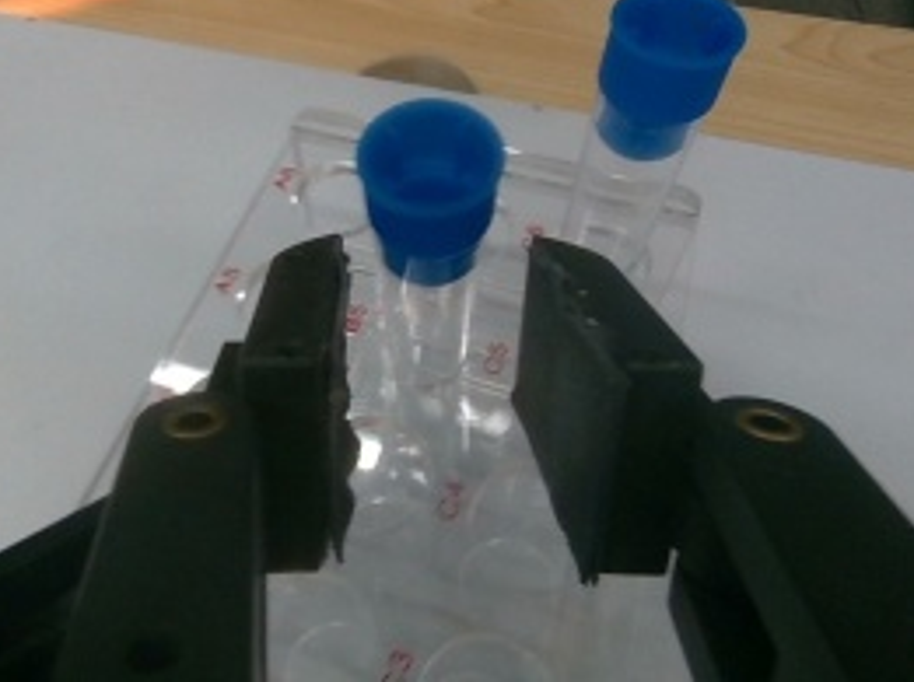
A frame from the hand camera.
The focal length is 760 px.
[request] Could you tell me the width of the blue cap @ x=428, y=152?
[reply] Around 1.2 centimeters, I'd say.
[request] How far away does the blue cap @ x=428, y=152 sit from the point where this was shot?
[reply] I'd say 7.2 centimeters.
